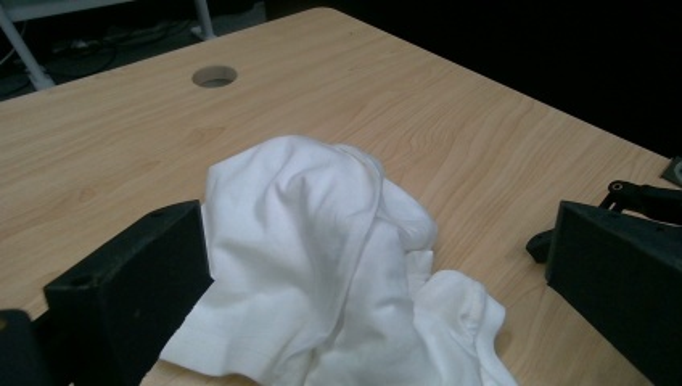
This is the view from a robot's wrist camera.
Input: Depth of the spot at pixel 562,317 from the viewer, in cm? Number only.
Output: 22.4
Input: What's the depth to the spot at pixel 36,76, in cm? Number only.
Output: 137.1
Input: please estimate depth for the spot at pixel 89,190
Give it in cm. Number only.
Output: 27.2
